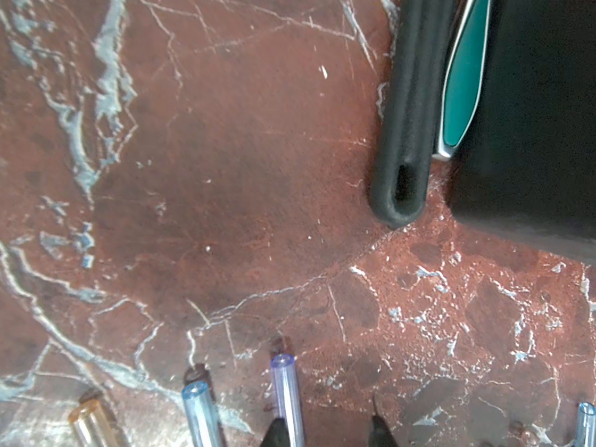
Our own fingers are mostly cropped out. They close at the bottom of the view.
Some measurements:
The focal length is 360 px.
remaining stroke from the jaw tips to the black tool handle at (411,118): 0.086 m.
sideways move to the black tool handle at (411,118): Right by 0.034 m.
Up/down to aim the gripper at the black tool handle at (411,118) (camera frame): Up.
